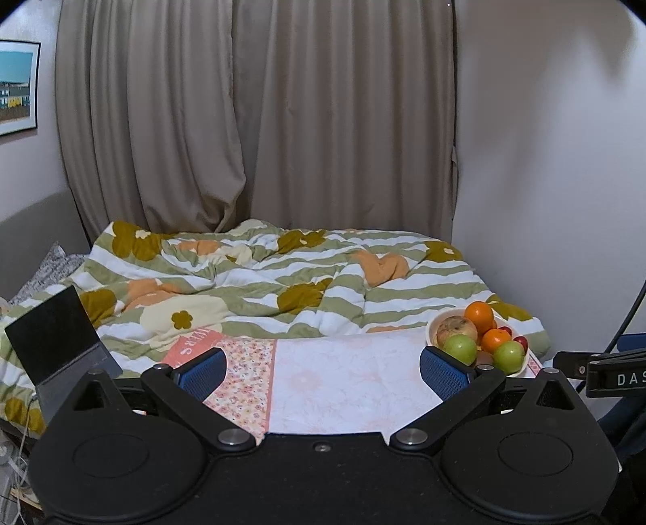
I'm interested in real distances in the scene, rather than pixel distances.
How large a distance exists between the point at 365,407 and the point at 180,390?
1.202ft

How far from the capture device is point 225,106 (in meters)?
1.157

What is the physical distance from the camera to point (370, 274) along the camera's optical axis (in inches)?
41.94

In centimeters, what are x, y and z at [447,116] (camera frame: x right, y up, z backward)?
(64.4, 84.9, -129.6)

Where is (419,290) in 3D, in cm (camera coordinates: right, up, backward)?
(33.8, -3.4, -102.2)

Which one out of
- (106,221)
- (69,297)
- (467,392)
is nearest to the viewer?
(467,392)

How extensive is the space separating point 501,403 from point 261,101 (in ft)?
4.985

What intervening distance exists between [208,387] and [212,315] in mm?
798

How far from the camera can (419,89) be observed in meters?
1.251

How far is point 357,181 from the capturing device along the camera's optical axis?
152.0 centimetres

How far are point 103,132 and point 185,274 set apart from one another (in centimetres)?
98.9

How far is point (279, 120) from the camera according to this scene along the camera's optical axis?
1.311m

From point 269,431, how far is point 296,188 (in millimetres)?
1355

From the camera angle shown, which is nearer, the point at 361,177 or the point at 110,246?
the point at 110,246

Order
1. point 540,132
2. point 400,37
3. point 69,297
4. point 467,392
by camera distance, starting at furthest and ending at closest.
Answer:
1. point 400,37
2. point 540,132
3. point 69,297
4. point 467,392

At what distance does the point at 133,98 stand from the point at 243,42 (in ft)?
1.964

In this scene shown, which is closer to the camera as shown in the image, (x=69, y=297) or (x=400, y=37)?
(x=69, y=297)

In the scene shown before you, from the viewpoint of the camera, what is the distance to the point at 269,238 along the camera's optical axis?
1.328 metres

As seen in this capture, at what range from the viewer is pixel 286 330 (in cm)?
83.2

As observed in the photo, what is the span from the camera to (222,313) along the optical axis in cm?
87.7

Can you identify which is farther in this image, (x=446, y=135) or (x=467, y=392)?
(x=446, y=135)

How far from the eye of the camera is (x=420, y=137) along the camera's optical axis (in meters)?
1.396

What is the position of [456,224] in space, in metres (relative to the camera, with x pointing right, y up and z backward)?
(0.709, 0.303, -1.474)
